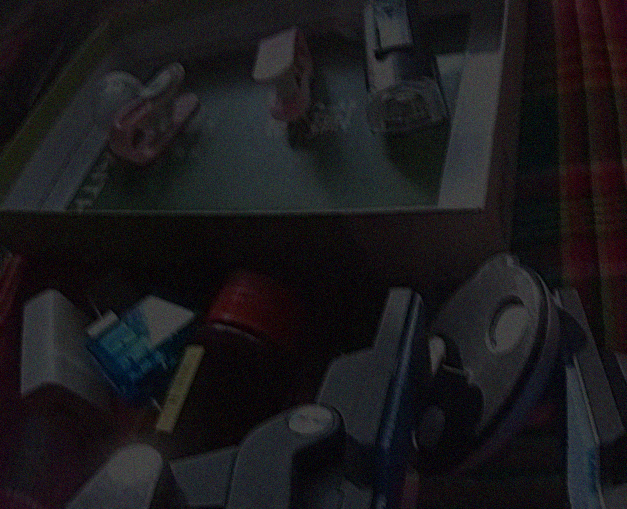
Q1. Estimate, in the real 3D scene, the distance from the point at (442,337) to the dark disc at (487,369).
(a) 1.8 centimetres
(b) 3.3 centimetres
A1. a

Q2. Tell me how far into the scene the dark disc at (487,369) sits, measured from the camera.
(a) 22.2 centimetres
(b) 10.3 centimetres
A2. b

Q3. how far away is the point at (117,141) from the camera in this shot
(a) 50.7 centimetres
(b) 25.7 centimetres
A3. b

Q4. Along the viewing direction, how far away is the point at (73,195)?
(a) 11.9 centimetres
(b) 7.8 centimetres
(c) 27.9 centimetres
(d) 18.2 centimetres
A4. c

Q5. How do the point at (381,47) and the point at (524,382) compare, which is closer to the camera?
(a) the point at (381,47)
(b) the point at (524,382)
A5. b

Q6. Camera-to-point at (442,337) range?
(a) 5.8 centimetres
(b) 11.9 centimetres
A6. b

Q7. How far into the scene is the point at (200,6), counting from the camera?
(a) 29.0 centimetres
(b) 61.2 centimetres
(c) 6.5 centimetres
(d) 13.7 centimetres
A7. a

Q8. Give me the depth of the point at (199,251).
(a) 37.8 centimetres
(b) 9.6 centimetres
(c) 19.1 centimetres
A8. c

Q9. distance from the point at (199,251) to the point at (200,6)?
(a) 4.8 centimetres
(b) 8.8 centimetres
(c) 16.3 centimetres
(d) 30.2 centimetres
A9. c

